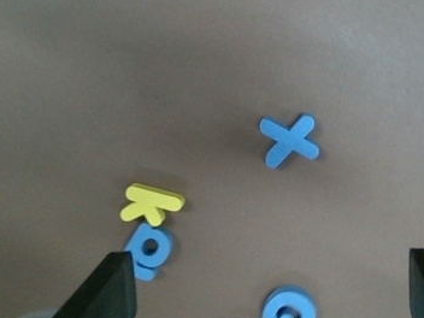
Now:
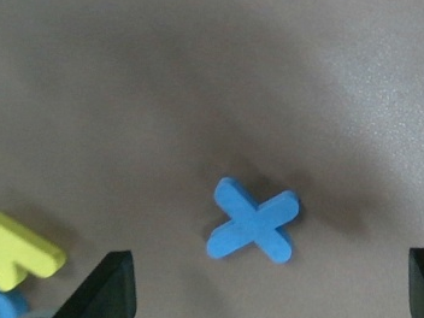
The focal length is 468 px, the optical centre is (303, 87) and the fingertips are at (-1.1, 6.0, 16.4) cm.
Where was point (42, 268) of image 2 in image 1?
[173, 206]
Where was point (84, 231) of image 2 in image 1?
[188, 177]
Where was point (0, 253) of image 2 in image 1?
[146, 204]
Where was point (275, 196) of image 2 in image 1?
[298, 119]
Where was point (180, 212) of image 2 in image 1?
[242, 148]
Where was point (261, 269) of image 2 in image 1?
[303, 166]
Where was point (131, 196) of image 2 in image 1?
[209, 147]
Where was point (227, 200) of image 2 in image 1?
[269, 130]
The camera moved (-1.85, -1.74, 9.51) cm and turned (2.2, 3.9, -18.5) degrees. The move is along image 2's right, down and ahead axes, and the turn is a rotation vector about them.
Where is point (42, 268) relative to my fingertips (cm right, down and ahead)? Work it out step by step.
Same point in image 1: (173, 206)
Lens distortion: small
With the camera's turn undone = (173, 206) rotated by (-2.2, -3.9, 18.5) degrees = (102, 174)
Parallax in y = 174 - 268 = -94 px
Pixels from centre = 174 - 87 = 87 px
Depth = (focal length × move down - pixels from centre × move ahead) / parallax = (468 × (-1.74) - 87 × 9.51) / (-94) = (-814.32 - 827.37) / (-94) = -1641.69 / (-94) = 17.5 cm
Right of the camera = (x - centre x) × depth / focal length = (42 - 303) × 17.5 / 468 = -9.8 cm
Down from the camera = (y - centre y) × depth / focal length = (268 - 87) × 17.5 / 468 = 6.8 cm
From the fingertips = (right, down, depth) - fingertips = (-9.8, 6.8, 17.5) - (-1.1, 6.0, 16.4) = (-8.7, 0.8, 1.1) cm
If I closed now, would that point be between the fingertips? no
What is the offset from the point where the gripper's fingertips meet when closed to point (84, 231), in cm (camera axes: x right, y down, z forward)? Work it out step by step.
Same point in image 1: (188, 177)
Lens distortion: small
With the camera's turn undone = (188, 177) rotated by (-2.2, -3.9, 18.5) degrees = (127, 150)
Parallax in y = 150 - 231 = -81 px
Pixels from centre = 150 - 87 = 63 px
Depth = (focal length × move down - pixels from centre × move ahead) / parallax = (468 × (-1.74) - 63 × 9.51) / (-81) = (-814.32 - 599.13) / (-81) = -1413.45 / (-81) = 17.4 cm
Right of the camera = (x - centre x) × depth / focal length = (84 - 303) × 17.4 / 468 = -8.1 cm
Down from the camera = (y - centre y) × depth / focal length = (231 - 87) × 17.4 / 468 = 5.4 cm
From the fingertips = (right, down, depth) - fingertips = (-8.1, 5.4, 17.4) - (-1.1, 6.0, 16.4) = (-7.0, -0.6, 1.0) cm
If I closed now, would that point be between the fingertips? no
